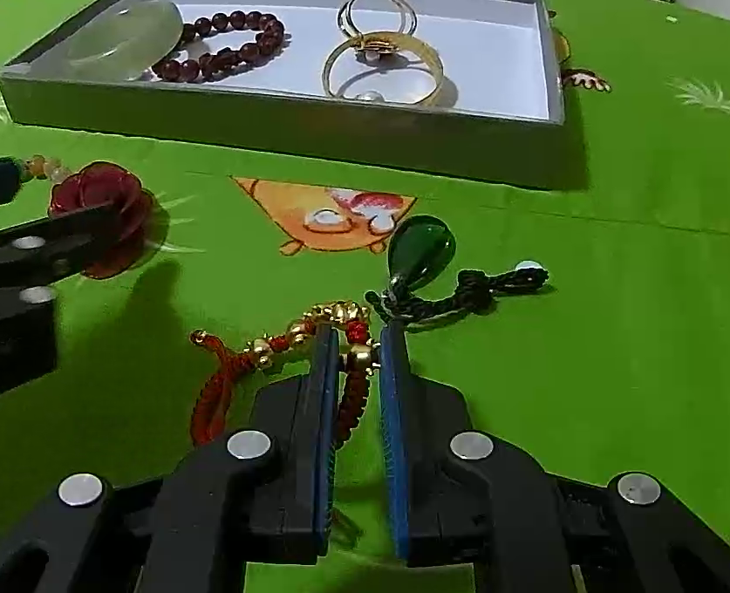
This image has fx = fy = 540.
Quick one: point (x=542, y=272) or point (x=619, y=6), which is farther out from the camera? point (x=619, y=6)
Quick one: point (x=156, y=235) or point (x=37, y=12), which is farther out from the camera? point (x=37, y=12)
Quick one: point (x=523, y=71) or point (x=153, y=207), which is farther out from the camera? point (x=523, y=71)
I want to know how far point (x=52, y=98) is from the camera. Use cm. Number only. 23.0
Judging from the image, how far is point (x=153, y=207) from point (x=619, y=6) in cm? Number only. 37.9
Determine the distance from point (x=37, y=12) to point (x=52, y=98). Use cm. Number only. 24.5
